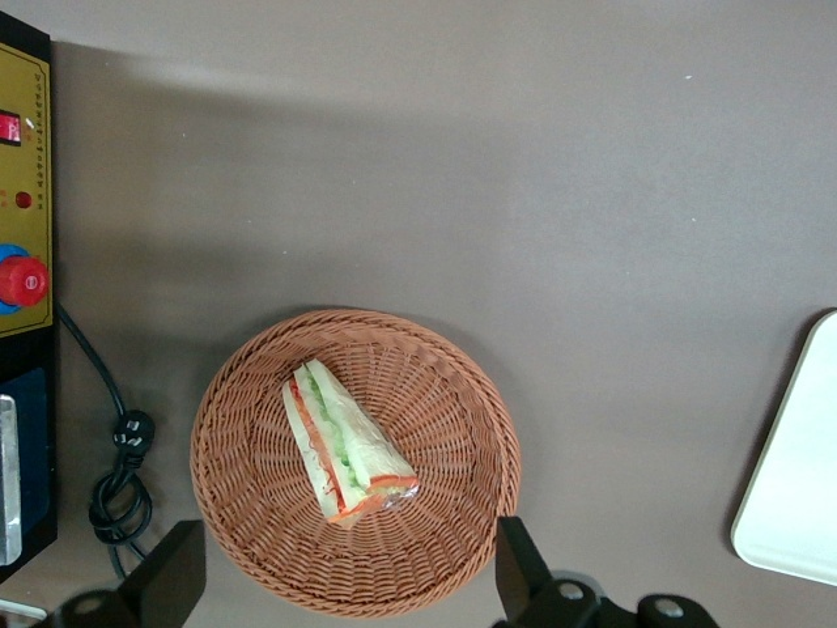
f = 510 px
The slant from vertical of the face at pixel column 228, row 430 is 30°.
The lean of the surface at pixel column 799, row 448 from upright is 90°.
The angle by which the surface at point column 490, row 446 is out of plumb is 30°.
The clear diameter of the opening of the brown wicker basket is 271 millimeters.
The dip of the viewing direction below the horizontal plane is 80°.
